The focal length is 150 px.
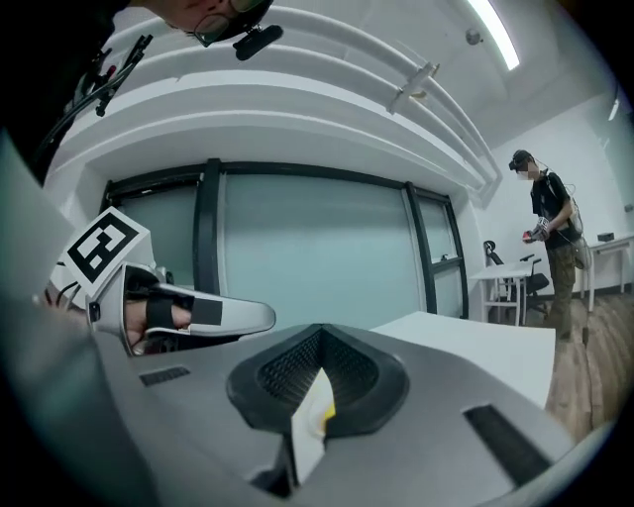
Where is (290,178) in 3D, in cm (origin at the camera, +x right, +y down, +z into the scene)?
(-19.3, -51.5, 98.3)

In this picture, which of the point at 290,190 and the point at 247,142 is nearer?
the point at 247,142

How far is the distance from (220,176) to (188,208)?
282mm

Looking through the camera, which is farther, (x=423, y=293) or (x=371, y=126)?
(x=423, y=293)

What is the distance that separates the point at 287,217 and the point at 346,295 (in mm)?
656

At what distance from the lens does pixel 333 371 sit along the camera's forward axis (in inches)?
3.42

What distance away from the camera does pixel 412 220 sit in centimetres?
131.3

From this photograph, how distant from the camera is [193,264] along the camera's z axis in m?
0.670

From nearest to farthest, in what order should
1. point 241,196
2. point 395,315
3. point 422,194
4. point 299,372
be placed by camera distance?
point 299,372 < point 241,196 < point 395,315 < point 422,194

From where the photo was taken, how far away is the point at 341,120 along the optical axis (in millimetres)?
732

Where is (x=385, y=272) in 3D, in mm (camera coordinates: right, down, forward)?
(546, 170, 1142)

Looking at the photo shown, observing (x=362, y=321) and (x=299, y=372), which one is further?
(x=362, y=321)

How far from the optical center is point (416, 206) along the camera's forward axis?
4.188ft

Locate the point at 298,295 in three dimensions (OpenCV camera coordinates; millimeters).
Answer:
(-120, 269, 893)

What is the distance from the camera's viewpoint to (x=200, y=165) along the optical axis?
0.735 m

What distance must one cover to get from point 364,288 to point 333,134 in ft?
3.444

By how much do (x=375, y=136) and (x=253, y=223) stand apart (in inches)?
41.17

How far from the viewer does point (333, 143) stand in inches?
32.23

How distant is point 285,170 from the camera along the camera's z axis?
0.942 meters

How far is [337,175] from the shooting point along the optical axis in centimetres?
107.7

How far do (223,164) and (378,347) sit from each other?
115.2cm

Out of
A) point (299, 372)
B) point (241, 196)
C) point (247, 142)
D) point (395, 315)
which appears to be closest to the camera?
point (299, 372)

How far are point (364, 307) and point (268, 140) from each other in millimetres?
1262
